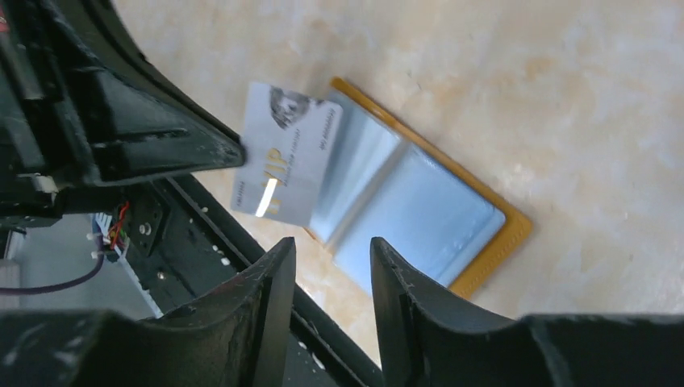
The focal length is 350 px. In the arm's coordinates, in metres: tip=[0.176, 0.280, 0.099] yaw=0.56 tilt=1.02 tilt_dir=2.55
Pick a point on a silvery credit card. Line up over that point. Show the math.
Silvery credit card: at (290, 120)
Spot straight below the gripper: (405, 232)
Error right in the picture ≈ -0.051 m
Error up in the picture ≈ 0.066 m
Picture right, in the arm's axes = (cos(yaw), sin(yaw)) = (cos(0.56), sin(0.56)) = (0.847, 0.531)
Picture up, in the arm's axes = (-sin(yaw), cos(yaw)) = (-0.531, 0.847)
Move = error right · picture right + error up · picture up = -0.051 · (0.847, 0.531) + 0.066 · (-0.531, 0.847) = (-0.078, 0.029) m
Goal = tip + move = (0.176, 0.280) + (-0.078, 0.029) = (0.098, 0.309) m
Distance to move = √((-0.078)² + 0.029²) = 0.083 m
Already lined up (within 0.02 m)? 0.083 ≥ 0.02, so no
